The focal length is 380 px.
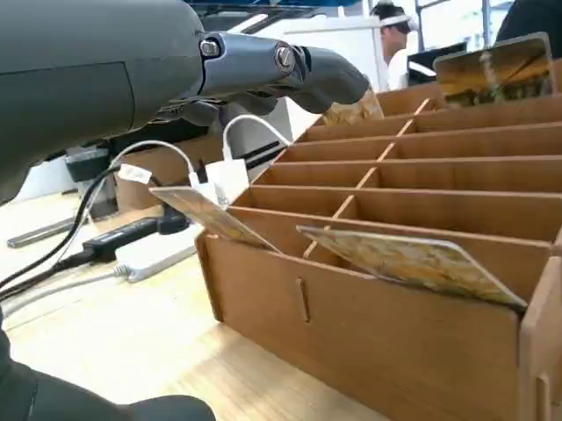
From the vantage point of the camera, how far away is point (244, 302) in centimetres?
23.0

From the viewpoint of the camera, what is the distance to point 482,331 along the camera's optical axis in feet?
0.395

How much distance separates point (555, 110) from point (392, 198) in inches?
3.34

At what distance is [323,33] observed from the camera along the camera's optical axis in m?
0.510

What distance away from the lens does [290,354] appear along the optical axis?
0.211 metres

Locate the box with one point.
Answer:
(407,351)

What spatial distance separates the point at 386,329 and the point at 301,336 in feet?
0.192

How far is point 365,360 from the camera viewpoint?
16.6 centimetres

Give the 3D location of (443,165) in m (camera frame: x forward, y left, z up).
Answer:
(0.188, -0.079, 0.022)

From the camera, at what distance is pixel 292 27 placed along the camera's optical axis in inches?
18.80

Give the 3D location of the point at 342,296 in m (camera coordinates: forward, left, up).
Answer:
(0.161, -0.026, -0.036)

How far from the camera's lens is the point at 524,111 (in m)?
0.193

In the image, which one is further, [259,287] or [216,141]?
[216,141]

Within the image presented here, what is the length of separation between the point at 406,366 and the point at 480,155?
112 millimetres

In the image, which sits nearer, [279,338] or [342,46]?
[279,338]

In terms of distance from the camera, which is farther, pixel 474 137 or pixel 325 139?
pixel 325 139

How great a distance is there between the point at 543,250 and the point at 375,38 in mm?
529

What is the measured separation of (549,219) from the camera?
14.5cm
